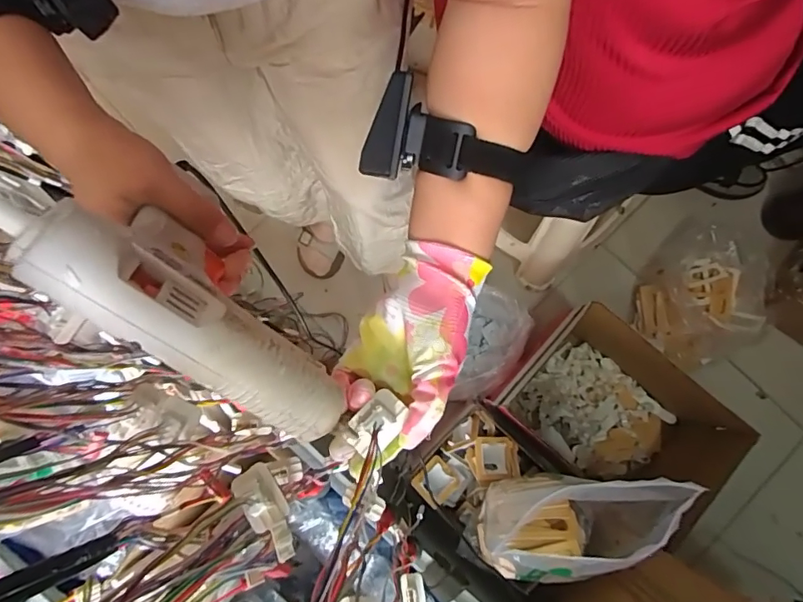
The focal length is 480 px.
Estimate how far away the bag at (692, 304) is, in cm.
106.4
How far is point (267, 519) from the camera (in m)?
0.325
